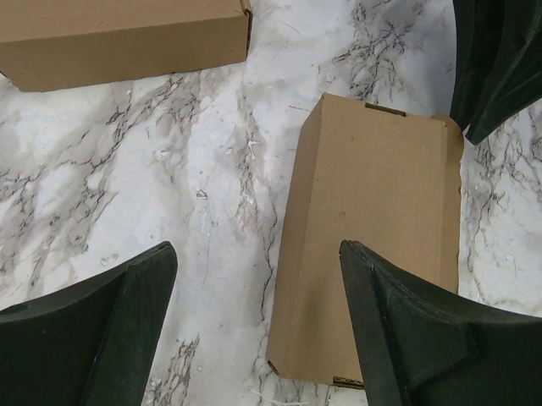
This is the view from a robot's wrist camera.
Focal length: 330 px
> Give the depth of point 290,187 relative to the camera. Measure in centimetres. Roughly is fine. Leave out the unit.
26
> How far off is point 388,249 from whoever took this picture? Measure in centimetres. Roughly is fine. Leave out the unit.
20
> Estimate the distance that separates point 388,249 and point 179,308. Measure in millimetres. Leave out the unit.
146
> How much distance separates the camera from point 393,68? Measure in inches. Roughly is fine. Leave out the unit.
12
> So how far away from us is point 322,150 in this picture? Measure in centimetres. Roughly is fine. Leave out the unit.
21
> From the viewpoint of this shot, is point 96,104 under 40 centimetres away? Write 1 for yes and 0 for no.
1
